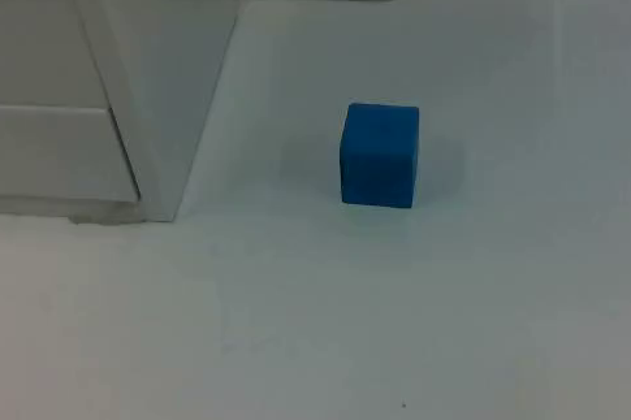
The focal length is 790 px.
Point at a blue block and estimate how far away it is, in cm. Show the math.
Location: (379, 146)
Opposite edges: (375, 204), (382, 106)
Size in the image = √((382 - 375)² + (204 - 106)²) = 98 px
Physical size ≈ 6.6 cm
Distance = focal length × physical size / size in the image = 790 × 6.6 / 98 = 53.2 cm
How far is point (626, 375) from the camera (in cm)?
45.4
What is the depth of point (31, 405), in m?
0.46
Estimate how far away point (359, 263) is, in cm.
51.3
